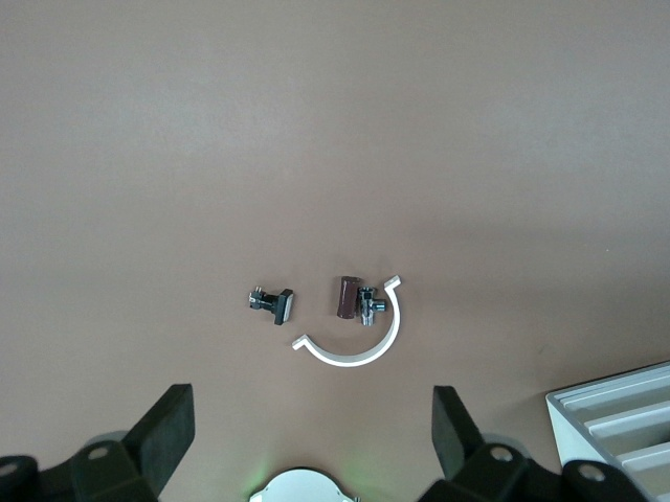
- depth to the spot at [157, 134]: 588 mm
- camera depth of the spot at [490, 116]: 579 mm
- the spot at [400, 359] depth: 662 mm
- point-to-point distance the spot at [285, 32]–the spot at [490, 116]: 312 mm
